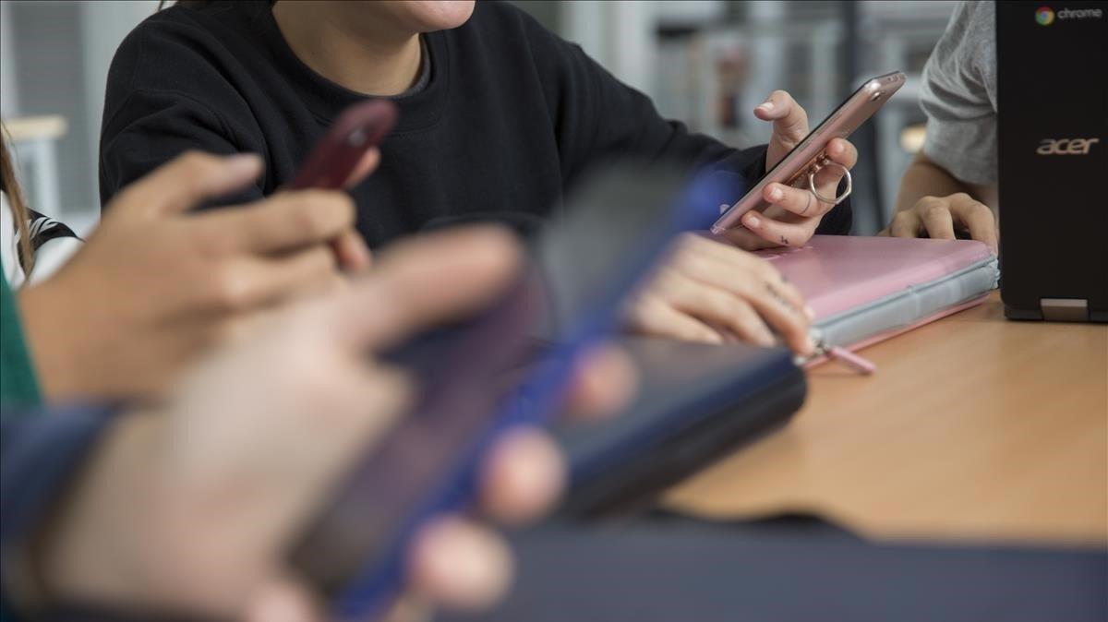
How much distance separates the camera from the rose gold smartphone at pixel <815, 146>? Approximately 101.7 cm.
What's the real length of the blurred phone in foreground at pixel <492, 379>, longest dimension? Approximately 15.5 cm.
Could you estimate how far the blurred phone in foreground at pixel <492, 379> is from the camera? Approximately 55.9 cm.
How long is the rose gold smartphone at pixel <815, 146> in reality? Approximately 12.6 cm.
